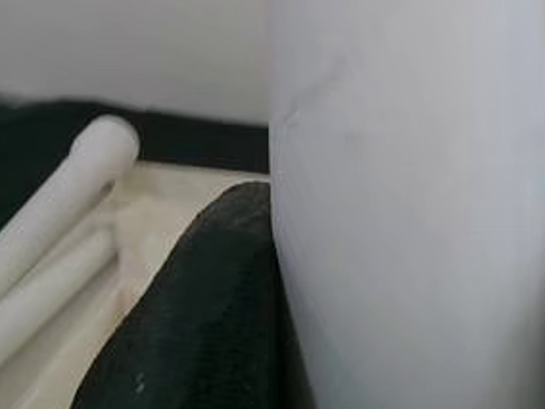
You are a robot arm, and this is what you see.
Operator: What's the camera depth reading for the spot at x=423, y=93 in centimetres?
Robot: 6.9
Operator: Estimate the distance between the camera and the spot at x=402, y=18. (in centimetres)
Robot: 6.8
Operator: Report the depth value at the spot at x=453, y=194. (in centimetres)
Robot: 6.9
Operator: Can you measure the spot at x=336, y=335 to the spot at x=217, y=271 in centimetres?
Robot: 1.3
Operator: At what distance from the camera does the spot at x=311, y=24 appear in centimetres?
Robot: 7.2
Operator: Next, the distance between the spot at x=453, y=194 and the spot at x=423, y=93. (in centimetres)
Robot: 1.0
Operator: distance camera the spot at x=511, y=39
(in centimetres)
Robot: 7.0
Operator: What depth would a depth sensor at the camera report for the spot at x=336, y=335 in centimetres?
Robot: 7.4
